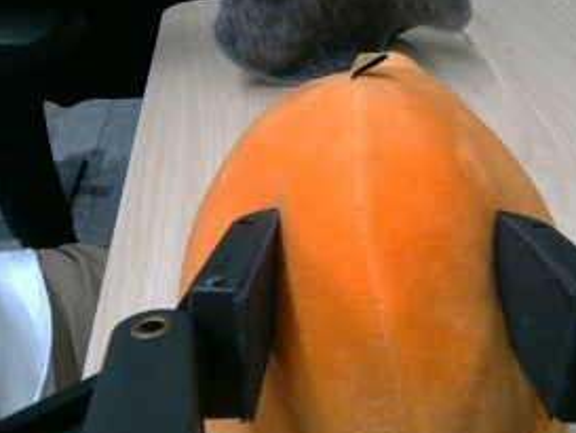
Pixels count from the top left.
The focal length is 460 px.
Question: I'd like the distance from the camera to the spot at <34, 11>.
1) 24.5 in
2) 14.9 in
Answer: 2

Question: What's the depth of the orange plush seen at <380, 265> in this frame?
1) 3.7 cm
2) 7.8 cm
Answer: 2

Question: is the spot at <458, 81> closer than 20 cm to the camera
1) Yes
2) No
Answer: 2

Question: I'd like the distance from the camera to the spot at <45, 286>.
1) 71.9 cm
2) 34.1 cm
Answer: 2

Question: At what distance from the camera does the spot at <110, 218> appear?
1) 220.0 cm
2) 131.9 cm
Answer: 2

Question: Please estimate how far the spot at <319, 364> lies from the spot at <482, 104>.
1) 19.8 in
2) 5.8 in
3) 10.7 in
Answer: 3

